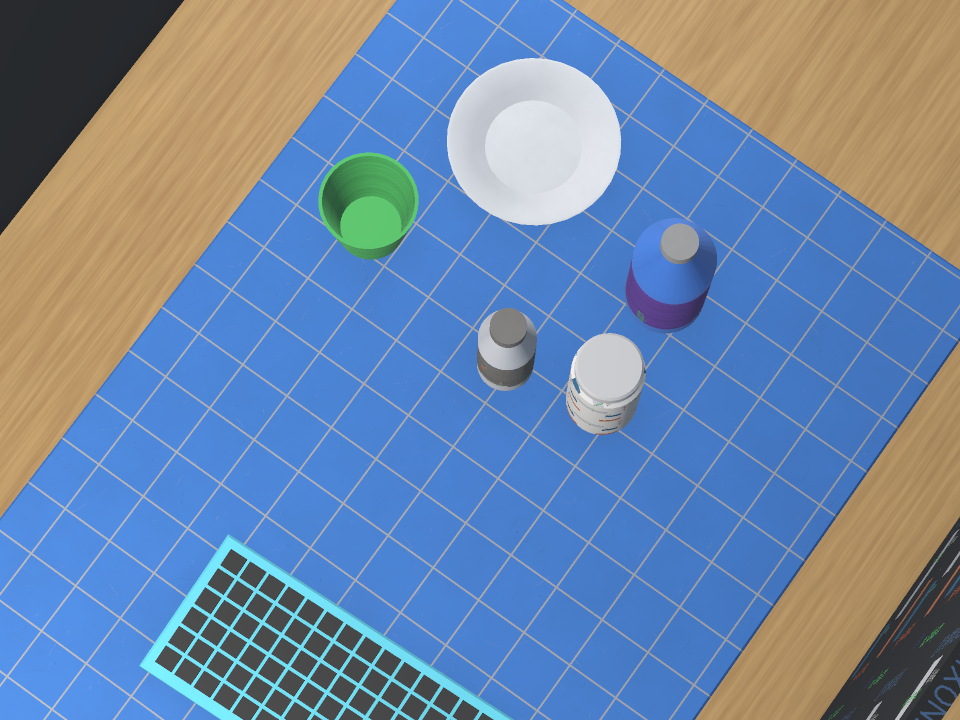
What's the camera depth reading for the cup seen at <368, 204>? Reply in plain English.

From the viewpoint of this photo, the cup seen at <368, 204> is 250 cm away.

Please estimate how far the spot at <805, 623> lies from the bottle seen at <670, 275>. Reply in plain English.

The spot at <805, 623> and the bottle seen at <670, 275> are 86 cm apart.

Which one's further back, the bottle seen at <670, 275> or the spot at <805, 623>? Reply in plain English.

Of the bottle seen at <670, 275> and the spot at <805, 623>, the camera is farther from the spot at <805, 623>.

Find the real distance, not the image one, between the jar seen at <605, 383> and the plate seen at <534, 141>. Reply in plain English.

The segment joining the jar seen at <605, 383> and the plate seen at <534, 141> has a length of 28 cm.

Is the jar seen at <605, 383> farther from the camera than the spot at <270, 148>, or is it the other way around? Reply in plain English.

Between the spot at <270, 148> and the jar seen at <605, 383>, the one that lies farther from the camera is the spot at <270, 148>.

